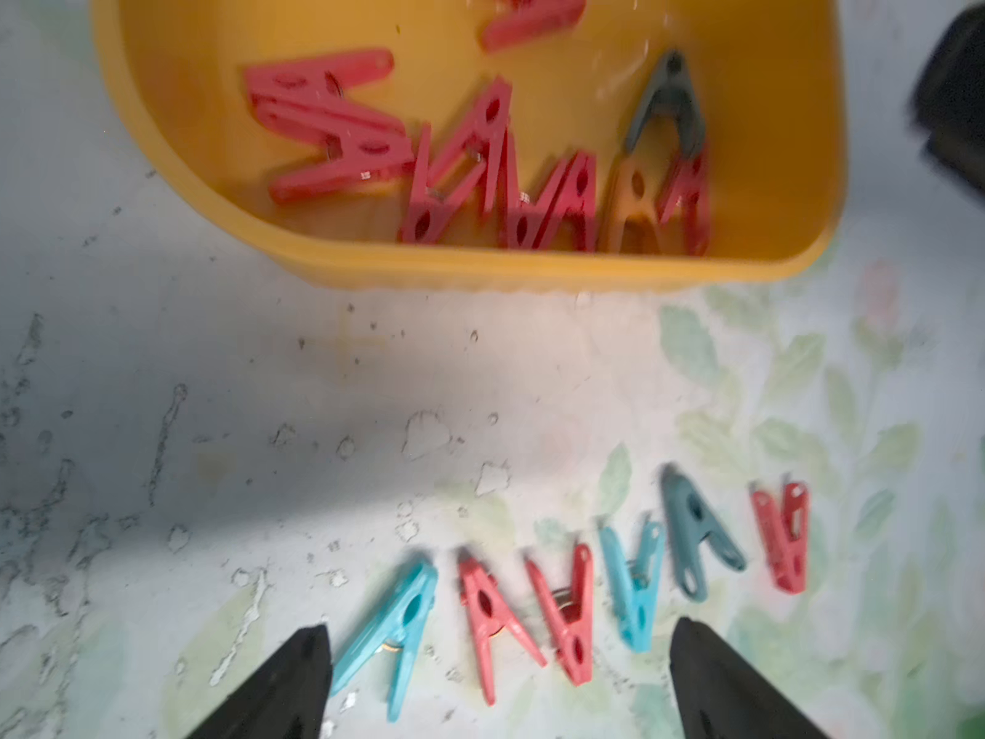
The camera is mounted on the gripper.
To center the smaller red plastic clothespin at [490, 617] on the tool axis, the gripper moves 0.004 m to the left and 0.069 m down.
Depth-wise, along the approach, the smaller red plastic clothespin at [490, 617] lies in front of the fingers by 0.053 m.
